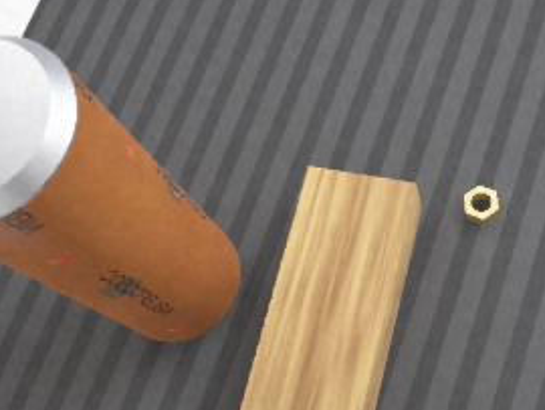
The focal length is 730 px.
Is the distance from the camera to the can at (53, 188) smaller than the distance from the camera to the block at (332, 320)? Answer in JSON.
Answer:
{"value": true}
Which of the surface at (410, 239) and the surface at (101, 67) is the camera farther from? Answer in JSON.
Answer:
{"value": "surface at (101, 67)"}
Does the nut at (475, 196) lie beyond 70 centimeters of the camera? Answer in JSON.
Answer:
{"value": false}
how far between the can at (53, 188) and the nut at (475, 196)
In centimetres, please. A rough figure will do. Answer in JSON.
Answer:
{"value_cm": 17}
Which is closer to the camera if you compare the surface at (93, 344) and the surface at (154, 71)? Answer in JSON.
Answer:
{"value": "surface at (93, 344)"}
